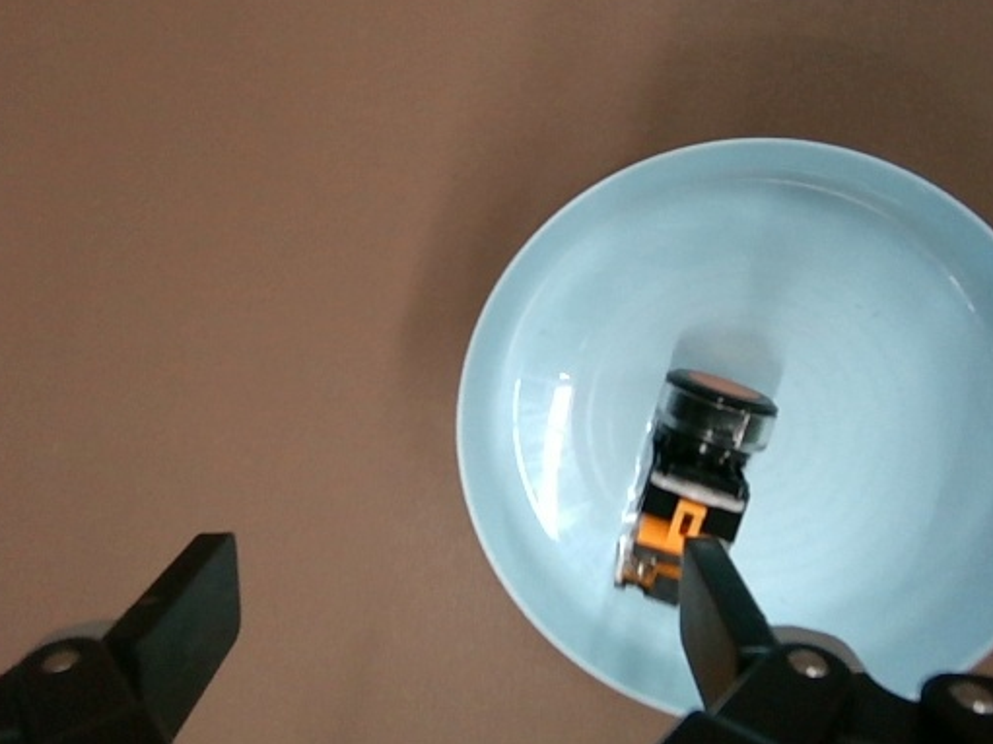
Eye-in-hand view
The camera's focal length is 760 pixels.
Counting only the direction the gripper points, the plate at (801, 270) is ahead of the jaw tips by 8 cm.
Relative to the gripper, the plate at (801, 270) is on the right.
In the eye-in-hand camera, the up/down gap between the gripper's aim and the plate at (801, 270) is 6 cm up.
